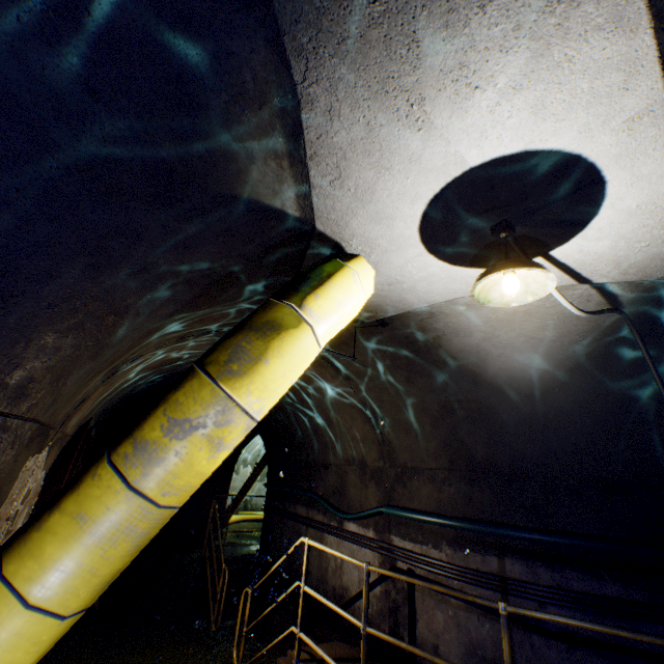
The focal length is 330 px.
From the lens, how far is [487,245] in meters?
2.52

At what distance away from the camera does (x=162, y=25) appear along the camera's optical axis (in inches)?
53.9

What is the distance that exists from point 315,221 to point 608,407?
12.1ft

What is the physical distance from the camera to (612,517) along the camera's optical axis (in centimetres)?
350

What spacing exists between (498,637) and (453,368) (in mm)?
2917

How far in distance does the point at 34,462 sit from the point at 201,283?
2277 millimetres

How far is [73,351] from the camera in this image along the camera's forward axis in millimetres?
2420

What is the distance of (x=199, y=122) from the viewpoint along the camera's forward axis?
1735 mm

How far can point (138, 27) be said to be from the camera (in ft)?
4.43

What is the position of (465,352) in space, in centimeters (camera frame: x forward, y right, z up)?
(392, 157, -24)

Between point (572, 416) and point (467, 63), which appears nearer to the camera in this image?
point (467, 63)

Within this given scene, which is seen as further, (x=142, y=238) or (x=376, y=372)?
(x=376, y=372)

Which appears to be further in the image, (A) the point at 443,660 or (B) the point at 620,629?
(A) the point at 443,660

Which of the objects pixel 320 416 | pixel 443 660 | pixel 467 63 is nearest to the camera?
pixel 467 63

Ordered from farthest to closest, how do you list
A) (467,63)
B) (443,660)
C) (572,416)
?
(572,416)
(443,660)
(467,63)

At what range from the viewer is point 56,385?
2469 millimetres

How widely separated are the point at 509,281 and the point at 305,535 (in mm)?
6920

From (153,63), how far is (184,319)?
2419 millimetres

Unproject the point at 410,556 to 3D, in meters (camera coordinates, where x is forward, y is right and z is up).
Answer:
(4.64, 1.09, -3.14)

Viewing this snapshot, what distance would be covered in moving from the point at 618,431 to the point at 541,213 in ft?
9.50

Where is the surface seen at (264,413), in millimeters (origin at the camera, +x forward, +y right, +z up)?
(1646, -337, -404)

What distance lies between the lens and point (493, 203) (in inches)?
84.4

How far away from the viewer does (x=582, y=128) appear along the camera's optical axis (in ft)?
5.43
